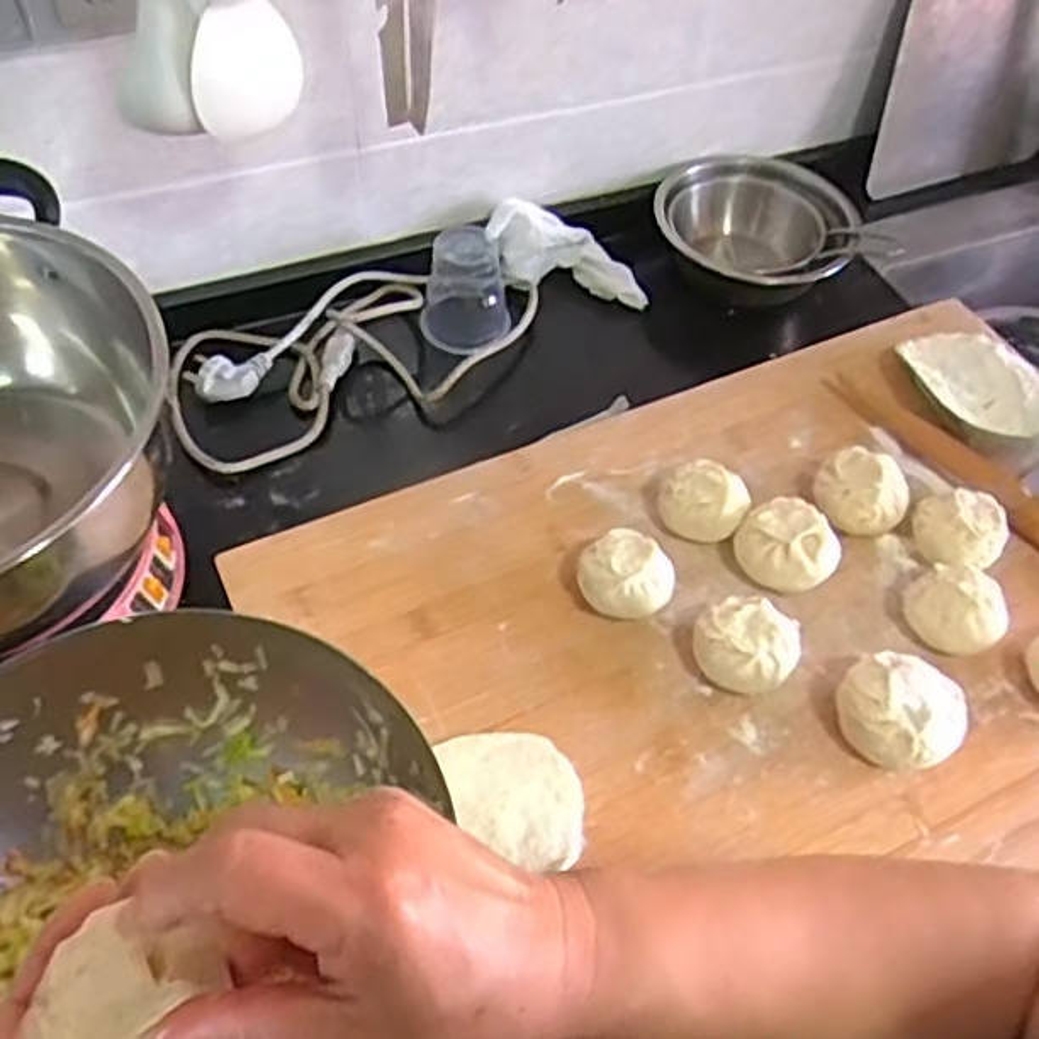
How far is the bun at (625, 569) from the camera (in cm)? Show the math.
Opposite edges: (575, 573), (675, 573)
Actual span: about 6.4 cm
Span in pixels = 675 - 575 = 100 px
Focal length: about 950 px
Depth = focal length * actual span / span in pixels = 950 * 6.4 / 100 = 60.8 cm
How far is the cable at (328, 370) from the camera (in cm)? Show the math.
Opposite edges: (169, 417), (539, 295)
Actual span: about 30.8 cm
Span in pixels = sqrt((539 - 169)^2 + (417 - 295)^2) = 390 px
Depth = focal length * actual span / span in pixels = 950 * 30.8 / 390 = 75.0 cm
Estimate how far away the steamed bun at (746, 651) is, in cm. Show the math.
Opposite edges: (691, 645), (801, 645)
Actual span: about 6.8 cm
Span in pixels = 801 - 691 = 110 px
Depth = focal length * actual span / span in pixels = 950 * 6.8 / 110 = 58.7 cm
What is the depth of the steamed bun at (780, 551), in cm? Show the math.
Opposite edges: (732, 546), (841, 546)
Actual span: about 7.2 cm
Span in pixels = 841 - 732 = 109 px
Depth = focal length * actual span / span in pixels = 950 * 7.2 / 109 = 62.8 cm
